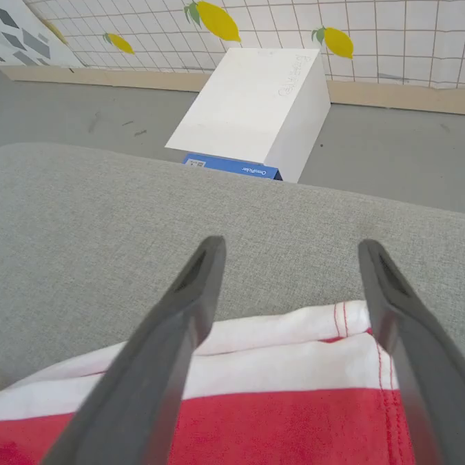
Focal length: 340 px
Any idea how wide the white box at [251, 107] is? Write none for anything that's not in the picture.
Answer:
About 26.6 centimetres, judging by the image.
